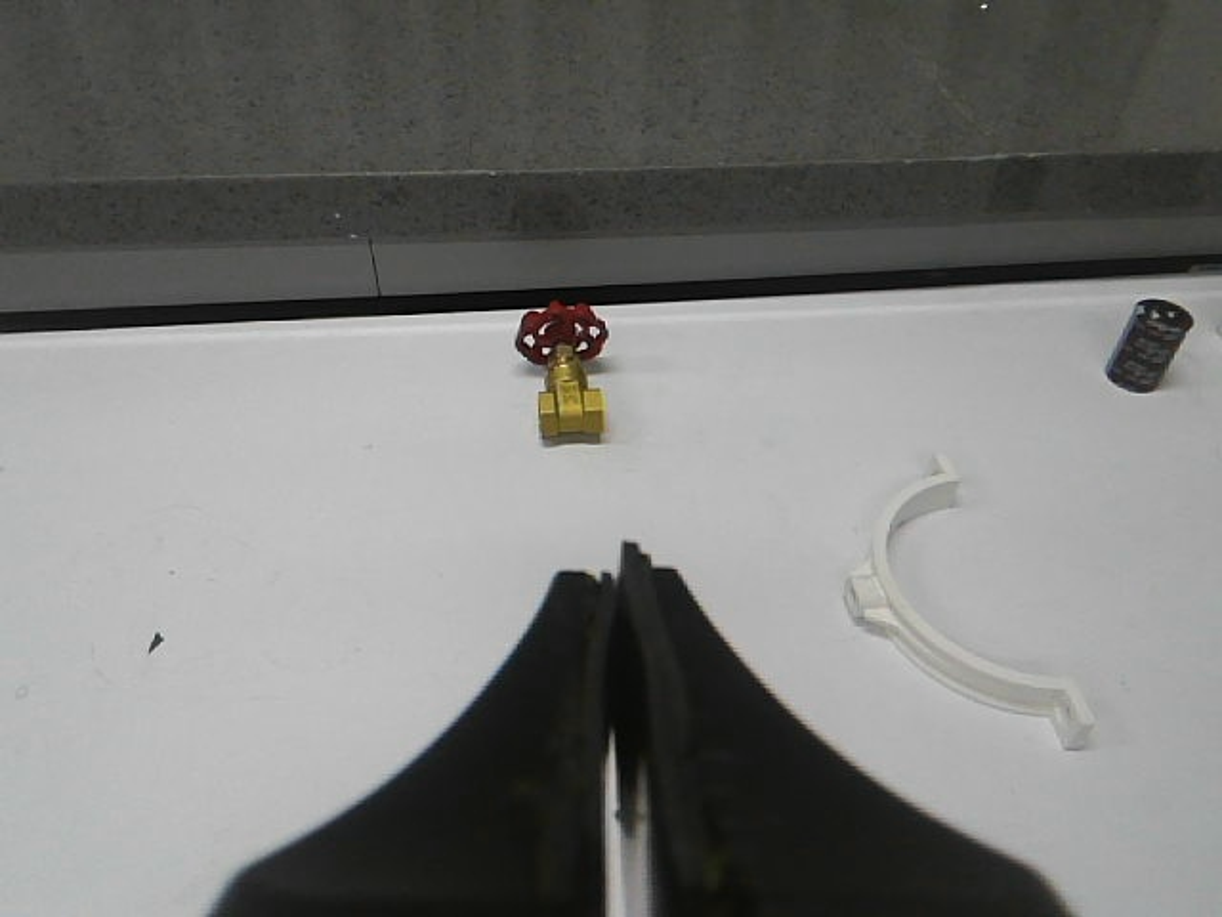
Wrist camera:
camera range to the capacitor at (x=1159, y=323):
0.508m.
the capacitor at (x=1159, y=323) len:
0.052m.
